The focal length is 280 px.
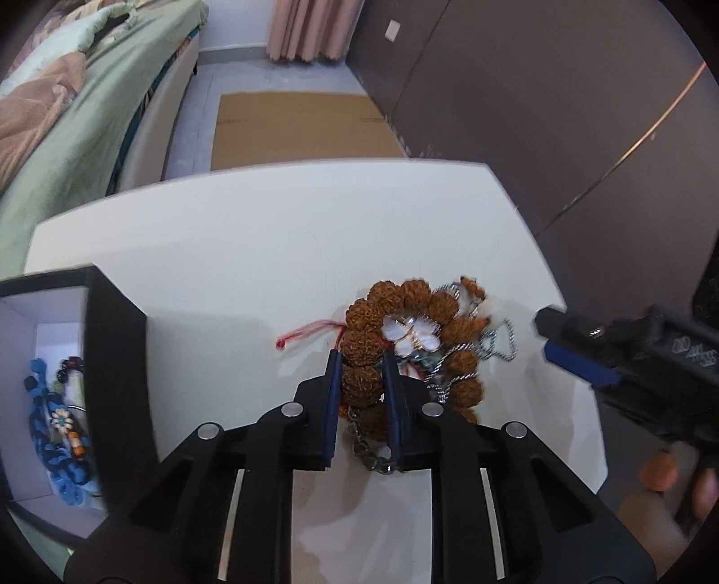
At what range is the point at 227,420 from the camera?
11.2 centimetres

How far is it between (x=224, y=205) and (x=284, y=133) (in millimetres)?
850

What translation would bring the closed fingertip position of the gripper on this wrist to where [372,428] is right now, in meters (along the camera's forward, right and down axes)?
(-0.012, 0.006, 0.031)

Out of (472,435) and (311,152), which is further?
(311,152)

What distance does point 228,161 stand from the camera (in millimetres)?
723

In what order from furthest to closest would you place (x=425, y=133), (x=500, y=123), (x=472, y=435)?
1. (x=425, y=133)
2. (x=500, y=123)
3. (x=472, y=435)

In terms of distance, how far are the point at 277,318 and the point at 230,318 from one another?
2.6 cm

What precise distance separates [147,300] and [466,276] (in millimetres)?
203

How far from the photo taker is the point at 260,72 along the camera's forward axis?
1005 mm

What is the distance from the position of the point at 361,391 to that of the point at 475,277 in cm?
12.2

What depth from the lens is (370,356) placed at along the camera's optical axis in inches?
4.93

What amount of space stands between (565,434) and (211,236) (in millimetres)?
298

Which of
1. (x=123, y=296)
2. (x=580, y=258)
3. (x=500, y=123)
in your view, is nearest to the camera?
(x=123, y=296)

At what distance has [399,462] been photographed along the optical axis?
0.211 feet

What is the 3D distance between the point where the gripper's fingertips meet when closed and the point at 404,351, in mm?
27

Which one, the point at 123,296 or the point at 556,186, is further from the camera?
the point at 556,186

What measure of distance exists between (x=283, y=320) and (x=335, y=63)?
1711mm

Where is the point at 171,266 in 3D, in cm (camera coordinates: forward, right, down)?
(13.2, -10.7, -1.3)

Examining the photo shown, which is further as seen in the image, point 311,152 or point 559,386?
point 311,152

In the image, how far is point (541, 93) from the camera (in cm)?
41.1

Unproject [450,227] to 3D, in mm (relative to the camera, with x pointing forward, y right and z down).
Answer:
(201, 70, -47)

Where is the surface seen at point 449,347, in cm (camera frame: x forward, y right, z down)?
(14.6, 5.0, 3.3)

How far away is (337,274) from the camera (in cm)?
16.0

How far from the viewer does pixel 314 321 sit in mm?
145

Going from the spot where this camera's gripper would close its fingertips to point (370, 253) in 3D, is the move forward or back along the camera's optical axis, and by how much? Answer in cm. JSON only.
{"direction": "forward", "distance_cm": 4.1}

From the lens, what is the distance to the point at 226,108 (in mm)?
828

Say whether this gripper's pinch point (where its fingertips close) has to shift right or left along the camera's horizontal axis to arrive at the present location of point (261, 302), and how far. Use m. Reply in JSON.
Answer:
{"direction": "left", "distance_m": 0.052}
